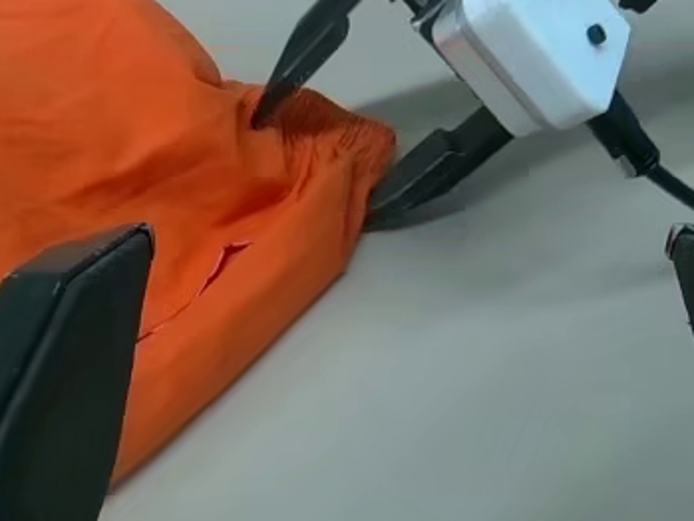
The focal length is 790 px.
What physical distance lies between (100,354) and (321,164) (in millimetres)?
213

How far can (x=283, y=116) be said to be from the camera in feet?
0.983

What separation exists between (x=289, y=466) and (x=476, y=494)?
0.055 m

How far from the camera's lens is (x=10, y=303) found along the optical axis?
0.245 ft

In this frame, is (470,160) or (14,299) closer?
(14,299)

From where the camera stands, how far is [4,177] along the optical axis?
9.99 inches

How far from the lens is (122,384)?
0.093 meters

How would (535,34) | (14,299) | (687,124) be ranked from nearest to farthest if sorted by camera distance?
(14,299), (535,34), (687,124)

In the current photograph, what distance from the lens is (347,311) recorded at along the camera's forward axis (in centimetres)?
27.6

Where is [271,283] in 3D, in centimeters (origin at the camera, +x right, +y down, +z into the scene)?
(-2.5, 0.7, 25.8)

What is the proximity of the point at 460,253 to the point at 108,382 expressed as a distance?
0.220m

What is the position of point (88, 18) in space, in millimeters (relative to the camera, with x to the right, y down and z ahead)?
(-94, -88, 280)

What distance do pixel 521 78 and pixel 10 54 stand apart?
0.575ft

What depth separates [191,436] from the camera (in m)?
0.242

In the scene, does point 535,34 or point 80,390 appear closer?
point 80,390

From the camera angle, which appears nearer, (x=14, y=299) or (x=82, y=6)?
(x=14, y=299)

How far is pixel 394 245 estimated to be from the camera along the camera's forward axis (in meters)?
0.297

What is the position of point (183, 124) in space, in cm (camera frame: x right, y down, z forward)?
(-5.7, -4.8, 27.0)

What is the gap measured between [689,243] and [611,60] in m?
0.134

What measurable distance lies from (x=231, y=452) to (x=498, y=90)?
0.134 m

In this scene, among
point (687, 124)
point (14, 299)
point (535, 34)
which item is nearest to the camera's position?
point (14, 299)

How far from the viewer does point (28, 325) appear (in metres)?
0.071

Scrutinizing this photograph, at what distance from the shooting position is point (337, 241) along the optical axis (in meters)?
0.277
